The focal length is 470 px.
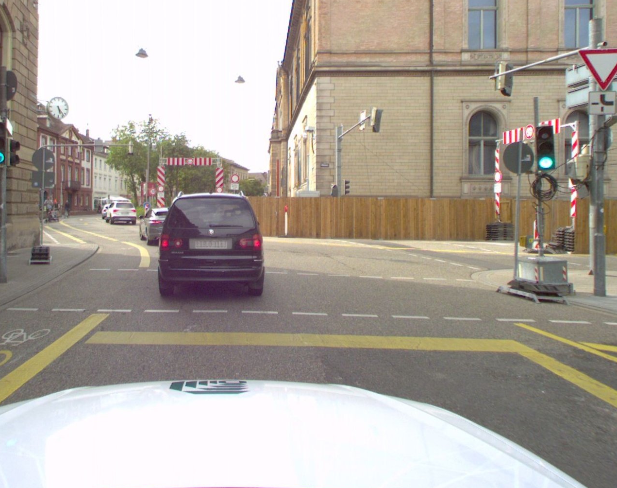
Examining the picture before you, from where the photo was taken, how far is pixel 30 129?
1479 centimetres

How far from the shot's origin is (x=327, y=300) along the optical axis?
7.93 m

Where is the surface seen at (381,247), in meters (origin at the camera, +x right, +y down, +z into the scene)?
(2.50, 0.07, 18.88)

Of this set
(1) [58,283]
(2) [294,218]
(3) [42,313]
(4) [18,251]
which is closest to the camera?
(3) [42,313]

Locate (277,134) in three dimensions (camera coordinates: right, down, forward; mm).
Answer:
(-4225, -13377, 58101)

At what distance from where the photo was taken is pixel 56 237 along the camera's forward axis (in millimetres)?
20382

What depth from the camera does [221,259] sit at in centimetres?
688

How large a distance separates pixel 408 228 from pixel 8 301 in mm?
19914

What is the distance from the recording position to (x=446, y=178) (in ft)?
98.1

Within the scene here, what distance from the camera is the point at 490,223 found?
2497cm

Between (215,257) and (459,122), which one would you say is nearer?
(215,257)

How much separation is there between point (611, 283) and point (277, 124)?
50.3 metres

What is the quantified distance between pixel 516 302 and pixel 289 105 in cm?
5097

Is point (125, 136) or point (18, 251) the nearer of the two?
point (18, 251)

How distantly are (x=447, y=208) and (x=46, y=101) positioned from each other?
1875cm

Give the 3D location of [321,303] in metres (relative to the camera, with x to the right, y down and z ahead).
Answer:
(0.10, 0.90, 7.72)

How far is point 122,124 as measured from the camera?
183ft

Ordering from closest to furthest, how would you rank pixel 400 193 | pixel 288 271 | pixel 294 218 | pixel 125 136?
pixel 288 271 < pixel 294 218 < pixel 400 193 < pixel 125 136

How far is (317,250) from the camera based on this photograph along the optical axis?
16.9 meters

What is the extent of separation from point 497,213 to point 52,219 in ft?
98.3

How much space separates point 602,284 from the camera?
36.9 ft

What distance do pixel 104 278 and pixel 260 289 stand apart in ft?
12.5

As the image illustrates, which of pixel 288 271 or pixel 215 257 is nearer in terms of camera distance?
pixel 215 257
